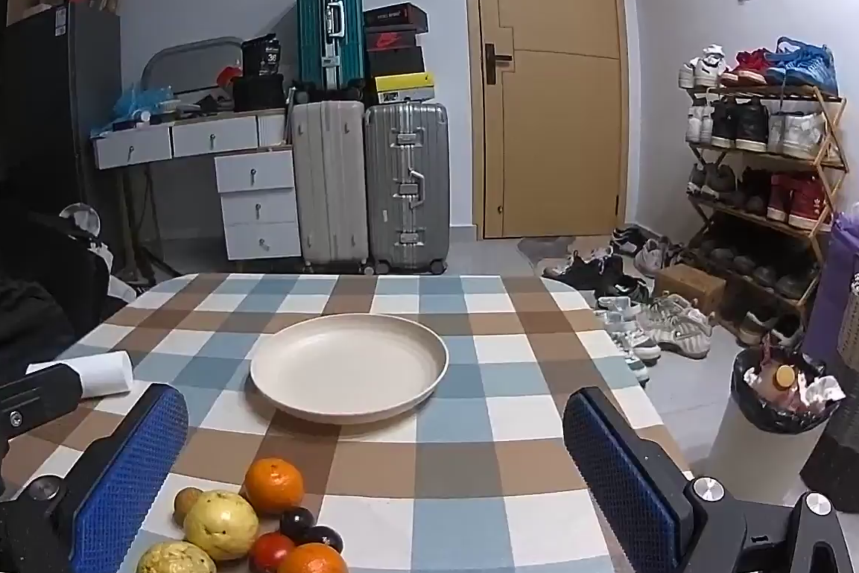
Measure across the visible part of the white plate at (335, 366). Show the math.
Actual size ≈ 21.5 cm
Edge pixels: (250, 368), (446, 368)
Size in the image = 446 - 250 = 196 px
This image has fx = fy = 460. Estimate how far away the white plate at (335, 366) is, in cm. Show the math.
Distance = focal length · actual size / size in the image = 460 · 21.5 / 196 = 50.5 cm
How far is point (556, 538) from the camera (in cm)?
27.1
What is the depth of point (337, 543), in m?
0.27
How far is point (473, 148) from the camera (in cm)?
278.0
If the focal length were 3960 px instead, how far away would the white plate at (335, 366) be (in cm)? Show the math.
Distance = focal length · actual size / size in the image = 3960 · 21.5 / 196 = 434.4 cm
